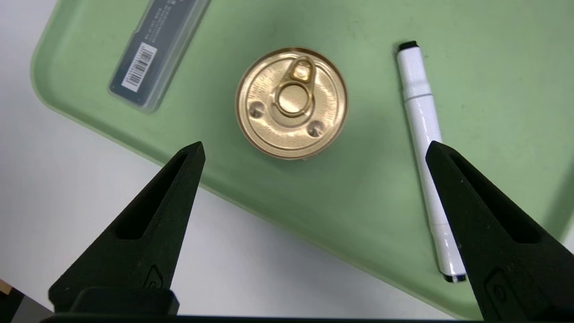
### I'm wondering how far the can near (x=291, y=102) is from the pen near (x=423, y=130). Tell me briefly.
Best guess: 8.5 centimetres.

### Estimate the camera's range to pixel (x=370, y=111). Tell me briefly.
Roughly 19.8 centimetres.

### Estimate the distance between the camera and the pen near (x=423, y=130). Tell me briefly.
Approximately 18.2 centimetres.

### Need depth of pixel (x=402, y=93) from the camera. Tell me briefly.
I'd say 19.6 centimetres.

